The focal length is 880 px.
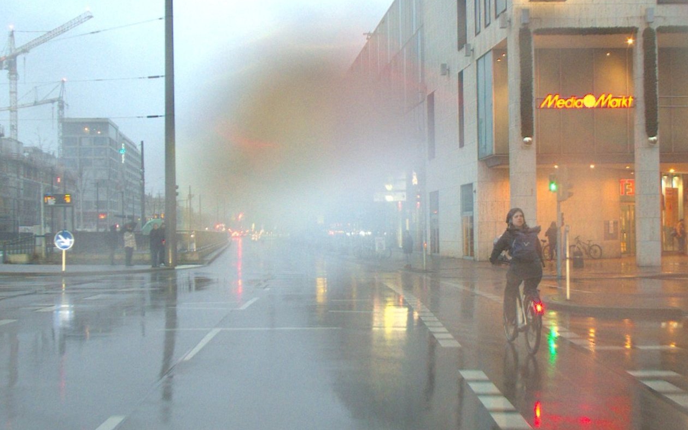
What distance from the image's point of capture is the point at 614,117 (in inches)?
1562

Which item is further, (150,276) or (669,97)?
(669,97)

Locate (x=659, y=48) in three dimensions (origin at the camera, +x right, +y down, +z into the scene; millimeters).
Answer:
(12925, -6519, 36440)

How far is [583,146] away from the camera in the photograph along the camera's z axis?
39535 mm

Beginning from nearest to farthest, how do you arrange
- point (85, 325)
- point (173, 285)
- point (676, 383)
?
point (676, 383) → point (85, 325) → point (173, 285)

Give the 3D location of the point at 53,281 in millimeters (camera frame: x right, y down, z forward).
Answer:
(-9624, 2094, 29113)

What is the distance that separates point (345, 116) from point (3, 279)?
22846 millimetres

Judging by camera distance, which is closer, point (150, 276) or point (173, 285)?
point (150, 276)

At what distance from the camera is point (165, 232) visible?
37.5 meters

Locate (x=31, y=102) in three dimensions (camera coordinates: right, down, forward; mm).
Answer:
(-10181, -3513, 28696)

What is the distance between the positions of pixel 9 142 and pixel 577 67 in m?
24.3

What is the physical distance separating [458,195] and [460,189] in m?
1.57

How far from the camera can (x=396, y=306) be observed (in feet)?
155

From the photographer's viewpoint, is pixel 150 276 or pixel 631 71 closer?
pixel 150 276

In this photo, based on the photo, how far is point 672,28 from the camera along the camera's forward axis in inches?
1424

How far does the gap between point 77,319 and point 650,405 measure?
80.9 ft

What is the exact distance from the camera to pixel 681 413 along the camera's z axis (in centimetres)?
738

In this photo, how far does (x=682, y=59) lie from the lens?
39.8m

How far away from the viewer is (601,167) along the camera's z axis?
42559mm

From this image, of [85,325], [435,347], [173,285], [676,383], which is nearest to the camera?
[676,383]

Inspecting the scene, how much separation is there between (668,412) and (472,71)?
36.2 metres

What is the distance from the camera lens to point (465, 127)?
44209 mm

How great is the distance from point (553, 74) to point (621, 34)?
348 cm
